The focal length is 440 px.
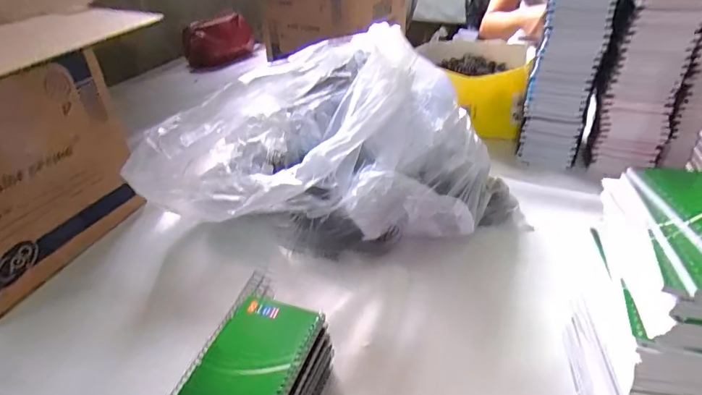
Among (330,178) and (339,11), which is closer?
(330,178)

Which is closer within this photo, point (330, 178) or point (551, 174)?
point (330, 178)

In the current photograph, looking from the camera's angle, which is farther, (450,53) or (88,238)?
(450,53)

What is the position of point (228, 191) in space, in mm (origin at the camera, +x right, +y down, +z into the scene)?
(-149, -7, 533)

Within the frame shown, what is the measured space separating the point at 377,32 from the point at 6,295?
0.529 metres

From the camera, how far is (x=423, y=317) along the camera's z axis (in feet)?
1.588

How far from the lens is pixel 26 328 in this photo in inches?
19.92

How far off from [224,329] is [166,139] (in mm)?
277

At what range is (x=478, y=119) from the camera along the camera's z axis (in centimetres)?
80.5

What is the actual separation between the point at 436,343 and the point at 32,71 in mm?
542

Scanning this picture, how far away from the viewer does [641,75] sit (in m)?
0.621

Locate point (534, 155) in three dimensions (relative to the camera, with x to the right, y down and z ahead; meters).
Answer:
(0.311, -0.071, 0.745)

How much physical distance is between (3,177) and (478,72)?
737 millimetres

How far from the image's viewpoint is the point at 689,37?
1.937 feet

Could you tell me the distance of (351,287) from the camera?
528 millimetres

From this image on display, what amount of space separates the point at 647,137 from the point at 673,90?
0.239 feet

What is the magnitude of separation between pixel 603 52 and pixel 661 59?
7.6 centimetres

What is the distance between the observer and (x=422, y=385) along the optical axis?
0.417 m

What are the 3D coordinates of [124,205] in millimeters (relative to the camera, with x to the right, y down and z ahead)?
(-329, 12, 639)

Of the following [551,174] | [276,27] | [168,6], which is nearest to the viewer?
[551,174]

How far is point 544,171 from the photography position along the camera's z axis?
0.739 m

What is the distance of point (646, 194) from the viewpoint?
0.302 m

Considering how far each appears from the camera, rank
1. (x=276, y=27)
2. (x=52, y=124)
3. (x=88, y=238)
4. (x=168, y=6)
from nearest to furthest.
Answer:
(x=52, y=124), (x=88, y=238), (x=276, y=27), (x=168, y=6)
